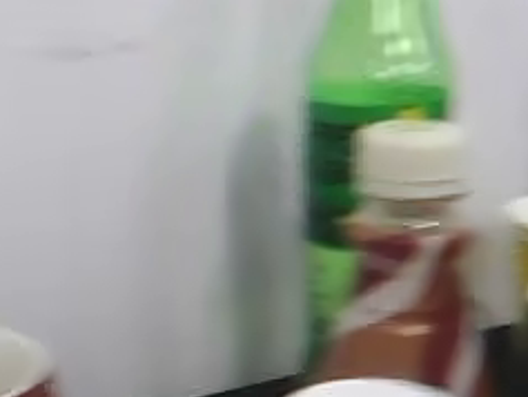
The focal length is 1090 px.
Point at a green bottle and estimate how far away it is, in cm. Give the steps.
Pixel: (382, 65)
Opposite edges: (307, 108), (448, 112)
Apparent span = √((448 − 307)² + (112 − 108)²) = 141 px
True span ≈ 5.4 cm
Depth = focal length × true span ÷ apparent span = 1090 × 5.4 ÷ 141 = 41.7 cm
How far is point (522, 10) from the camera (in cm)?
54.5
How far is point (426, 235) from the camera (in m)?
0.31
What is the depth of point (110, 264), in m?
0.47
